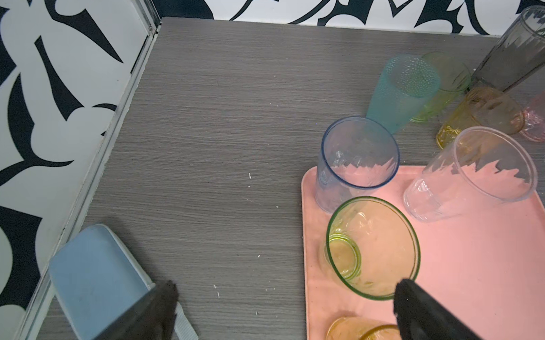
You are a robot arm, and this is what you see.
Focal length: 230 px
Could you estimate how far the point at x=19, y=128 is from the camera?
A. 60 centimeters
B. 190 centimeters
C. 34 centimeters
D. 107 centimeters

C.

Relative to the camera, is the point at x=239, y=274 farther off than the point at x=296, y=62?
A. No
B. Yes

A.

What's the camera's distance to the point at x=258, y=70?
A. 48 centimeters
B. 74 centimeters
C. 32 centimeters
D. 21 centimeters

A.

